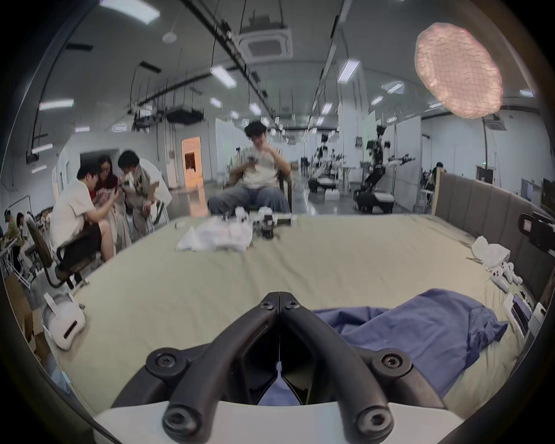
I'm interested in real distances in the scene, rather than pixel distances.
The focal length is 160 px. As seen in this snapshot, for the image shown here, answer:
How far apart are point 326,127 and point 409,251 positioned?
23.951 feet

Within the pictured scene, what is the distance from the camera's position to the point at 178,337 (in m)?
0.252

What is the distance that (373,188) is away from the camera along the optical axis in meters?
2.638

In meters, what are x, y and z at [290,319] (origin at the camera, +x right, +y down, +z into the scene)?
(0.007, 0.052, 0.078)

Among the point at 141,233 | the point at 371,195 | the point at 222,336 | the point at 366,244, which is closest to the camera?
the point at 222,336

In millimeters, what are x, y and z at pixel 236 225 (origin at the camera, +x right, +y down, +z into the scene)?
(-183, 12, 703)

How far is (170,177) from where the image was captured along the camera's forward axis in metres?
6.130

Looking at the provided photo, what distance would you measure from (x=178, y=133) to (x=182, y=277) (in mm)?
7950

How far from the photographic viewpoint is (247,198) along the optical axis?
132.7cm

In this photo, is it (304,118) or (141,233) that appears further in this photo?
(304,118)

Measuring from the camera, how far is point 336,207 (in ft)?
9.377

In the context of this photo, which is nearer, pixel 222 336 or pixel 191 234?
pixel 222 336

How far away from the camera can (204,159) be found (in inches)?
252.51

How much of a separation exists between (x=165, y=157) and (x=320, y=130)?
6.924 m

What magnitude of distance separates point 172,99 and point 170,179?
3566 mm

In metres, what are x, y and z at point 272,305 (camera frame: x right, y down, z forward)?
(-0.003, 0.048, 0.087)

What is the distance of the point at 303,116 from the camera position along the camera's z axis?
253.50 inches

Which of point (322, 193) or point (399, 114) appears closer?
point (322, 193)

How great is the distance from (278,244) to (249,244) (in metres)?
0.115

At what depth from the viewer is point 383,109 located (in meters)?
5.099

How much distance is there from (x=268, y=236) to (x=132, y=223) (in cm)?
161.6

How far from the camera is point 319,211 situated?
267.9cm

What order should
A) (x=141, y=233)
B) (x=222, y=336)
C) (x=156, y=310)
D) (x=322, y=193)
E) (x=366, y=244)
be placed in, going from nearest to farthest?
(x=222, y=336) < (x=156, y=310) < (x=366, y=244) < (x=141, y=233) < (x=322, y=193)
